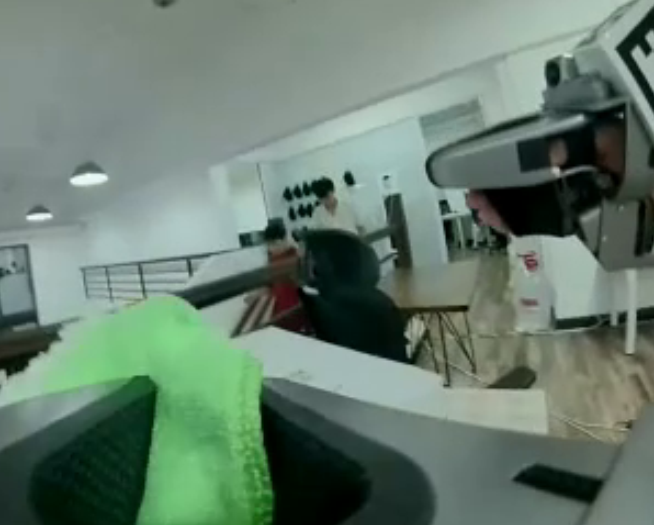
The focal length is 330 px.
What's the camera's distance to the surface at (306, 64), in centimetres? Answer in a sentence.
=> From the lens, the surface at (306, 64) is about 314.3 cm away.
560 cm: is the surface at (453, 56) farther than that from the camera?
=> No.
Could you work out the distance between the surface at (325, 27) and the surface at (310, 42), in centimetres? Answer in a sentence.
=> The distance of the surface at (325, 27) from the surface at (310, 42) is about 22.1 cm.
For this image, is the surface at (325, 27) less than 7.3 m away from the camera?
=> Yes.
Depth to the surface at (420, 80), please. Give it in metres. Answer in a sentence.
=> Along the camera's viewing axis, the surface at (420, 80) is 2.859 m out.
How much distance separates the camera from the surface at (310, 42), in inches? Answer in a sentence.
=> The camera is separated from the surface at (310, 42) by 120.3 in.
